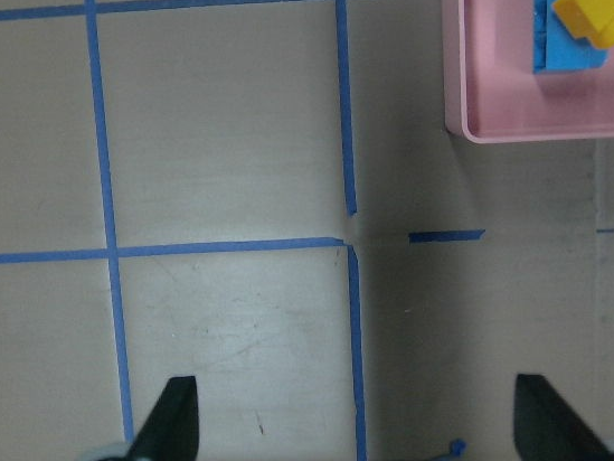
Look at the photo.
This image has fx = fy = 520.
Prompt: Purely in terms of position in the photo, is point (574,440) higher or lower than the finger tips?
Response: lower

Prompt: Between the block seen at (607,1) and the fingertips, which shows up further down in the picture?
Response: the fingertips

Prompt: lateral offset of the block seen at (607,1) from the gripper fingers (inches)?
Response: right: 8.6in

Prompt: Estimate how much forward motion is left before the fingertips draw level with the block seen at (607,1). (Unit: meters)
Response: about 0.280m

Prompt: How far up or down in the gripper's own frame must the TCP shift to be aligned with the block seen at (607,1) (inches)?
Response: up: 7.2in

